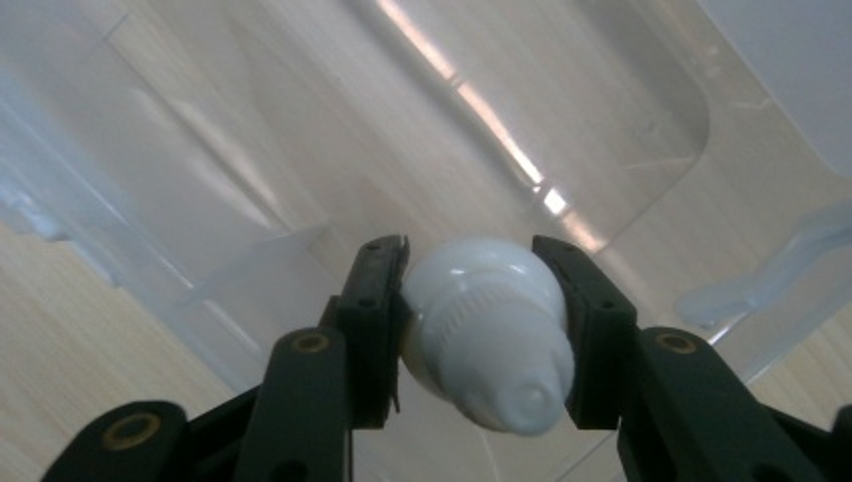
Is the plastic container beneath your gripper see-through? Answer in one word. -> Yes
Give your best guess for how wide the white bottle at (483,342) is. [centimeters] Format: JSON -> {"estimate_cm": 3.0}
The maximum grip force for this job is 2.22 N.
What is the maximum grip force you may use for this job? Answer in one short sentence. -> The maximum grip force is 2.22 N.
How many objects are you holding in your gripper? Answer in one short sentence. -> You are holding one object.
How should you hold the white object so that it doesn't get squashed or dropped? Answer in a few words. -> Grip it gently but firmly.
